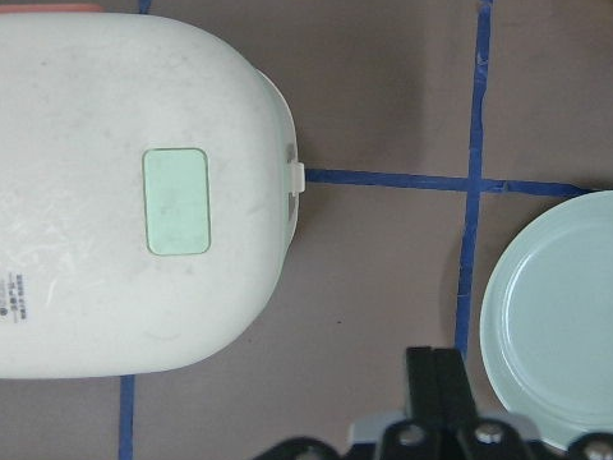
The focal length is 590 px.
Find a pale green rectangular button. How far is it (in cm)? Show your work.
Location: (176, 189)
Edges: (174, 150), (179, 253)
Span in the image = √((179 - 174)² + (253 - 150)²) = 103 px
Real span ≈ 4.3 cm
Distance from the camera = focal length · real span / span in the image = 590 · 4.3 / 103 = 24.6 cm
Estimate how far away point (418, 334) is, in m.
0.449
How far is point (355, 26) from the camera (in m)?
0.428
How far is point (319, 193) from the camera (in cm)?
43.6
